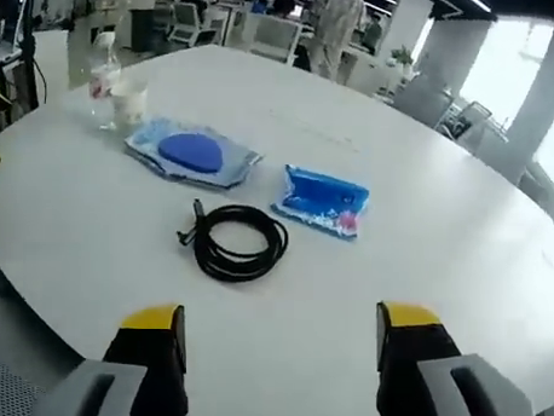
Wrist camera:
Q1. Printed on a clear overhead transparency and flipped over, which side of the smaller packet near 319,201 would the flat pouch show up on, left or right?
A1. right

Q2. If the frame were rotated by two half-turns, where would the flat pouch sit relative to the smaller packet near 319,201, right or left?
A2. left

